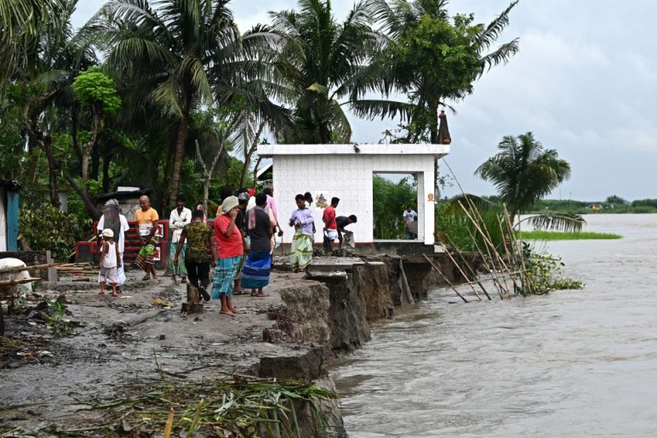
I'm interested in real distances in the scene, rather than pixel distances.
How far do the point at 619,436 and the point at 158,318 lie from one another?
5.06 metres

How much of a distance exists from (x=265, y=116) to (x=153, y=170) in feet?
17.4

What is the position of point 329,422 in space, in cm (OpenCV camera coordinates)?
(1, 163, 726)

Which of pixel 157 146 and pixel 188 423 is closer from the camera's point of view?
pixel 188 423

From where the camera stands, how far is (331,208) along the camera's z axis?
785 inches

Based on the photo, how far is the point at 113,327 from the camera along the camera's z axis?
929 cm

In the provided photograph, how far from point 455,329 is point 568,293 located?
22.0 ft

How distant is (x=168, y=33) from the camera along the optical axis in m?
24.9

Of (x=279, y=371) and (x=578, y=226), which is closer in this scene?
(x=279, y=371)

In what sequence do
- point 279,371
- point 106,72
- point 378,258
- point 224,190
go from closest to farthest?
point 279,371 < point 224,190 < point 378,258 < point 106,72

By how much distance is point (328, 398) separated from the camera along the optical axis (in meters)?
6.61

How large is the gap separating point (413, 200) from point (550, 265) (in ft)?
25.2

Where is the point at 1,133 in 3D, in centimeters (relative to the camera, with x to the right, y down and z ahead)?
(-272, -72, 754)

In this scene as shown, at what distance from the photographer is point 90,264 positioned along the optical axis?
1773cm

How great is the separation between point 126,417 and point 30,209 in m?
18.9

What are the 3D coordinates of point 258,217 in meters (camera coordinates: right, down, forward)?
(-0.92, -0.02, 11.81)

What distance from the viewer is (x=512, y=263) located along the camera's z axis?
22067 mm

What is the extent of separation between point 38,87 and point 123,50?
3624 mm

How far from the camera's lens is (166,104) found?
2425 cm

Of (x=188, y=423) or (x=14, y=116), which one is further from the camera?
(x=14, y=116)

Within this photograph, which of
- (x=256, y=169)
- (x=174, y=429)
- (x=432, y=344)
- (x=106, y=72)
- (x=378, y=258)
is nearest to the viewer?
(x=174, y=429)

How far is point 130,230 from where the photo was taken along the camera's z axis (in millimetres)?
19048

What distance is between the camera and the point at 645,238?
6218 cm
